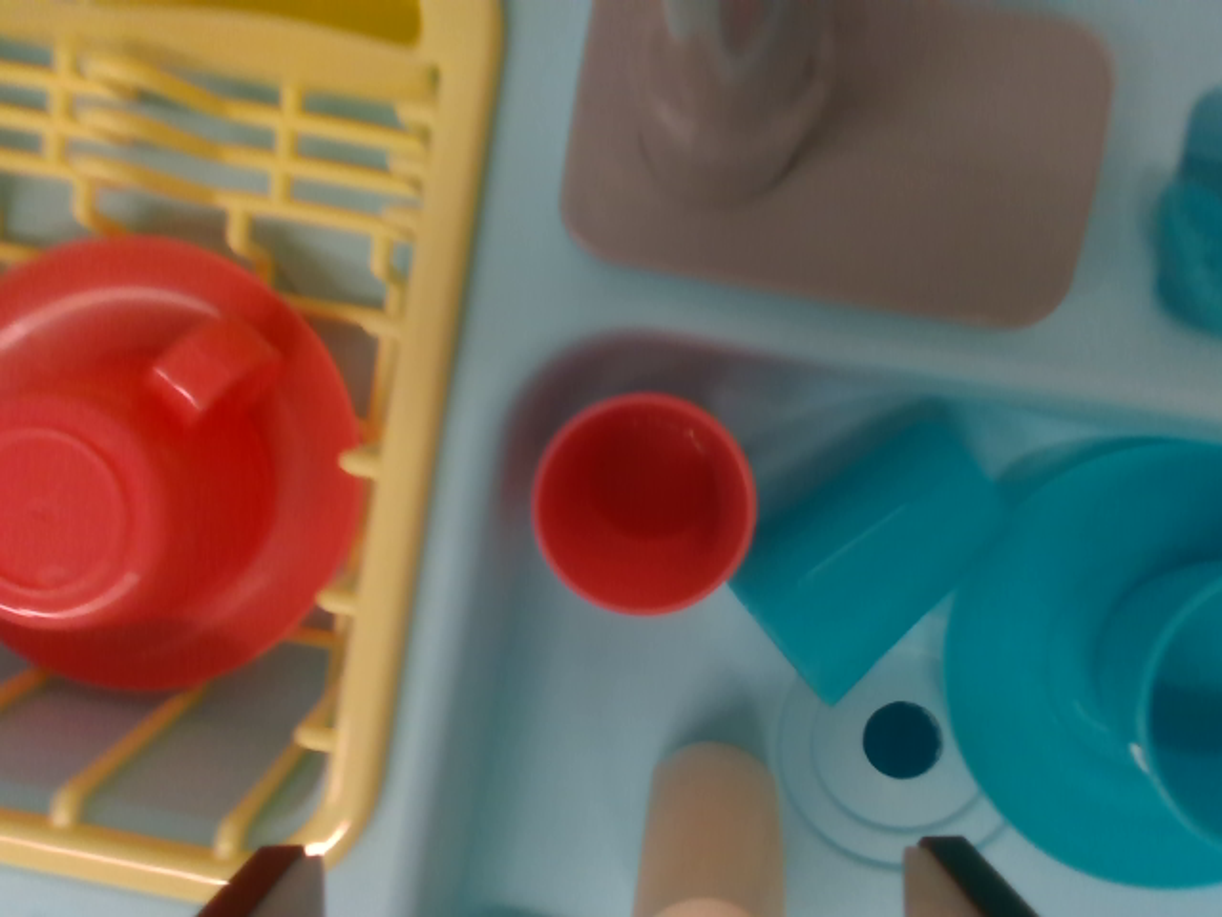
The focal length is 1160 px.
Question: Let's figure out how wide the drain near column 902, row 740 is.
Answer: 1.8 cm

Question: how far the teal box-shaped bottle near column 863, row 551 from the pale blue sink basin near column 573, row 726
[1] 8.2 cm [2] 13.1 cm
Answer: 1

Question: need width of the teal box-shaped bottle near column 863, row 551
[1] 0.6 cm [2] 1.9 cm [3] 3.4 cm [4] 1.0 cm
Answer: 3

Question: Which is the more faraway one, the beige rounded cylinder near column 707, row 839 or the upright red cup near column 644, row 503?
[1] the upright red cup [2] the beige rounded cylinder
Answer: 1

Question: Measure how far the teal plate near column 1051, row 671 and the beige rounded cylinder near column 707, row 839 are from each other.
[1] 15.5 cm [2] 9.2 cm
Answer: 2

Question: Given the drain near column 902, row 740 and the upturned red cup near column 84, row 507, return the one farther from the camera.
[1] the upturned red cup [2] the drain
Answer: 2

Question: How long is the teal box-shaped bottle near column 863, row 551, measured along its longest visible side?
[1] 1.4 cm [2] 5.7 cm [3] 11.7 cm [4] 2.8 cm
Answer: 2

